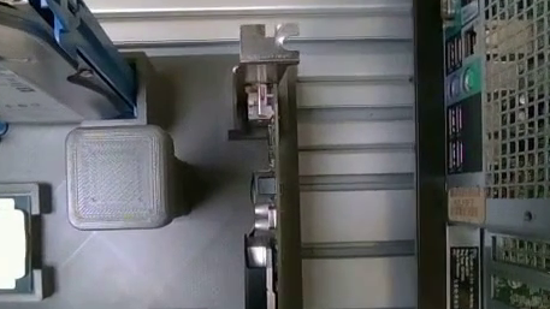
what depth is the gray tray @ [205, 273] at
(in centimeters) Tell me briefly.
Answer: Looks like 27.0cm.
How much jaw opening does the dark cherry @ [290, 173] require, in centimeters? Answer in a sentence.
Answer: No dark cherry in view, so I can't say.
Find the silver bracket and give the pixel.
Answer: [264, 45]
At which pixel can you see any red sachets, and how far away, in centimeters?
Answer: I can't tell, because I don't see any red sachets.
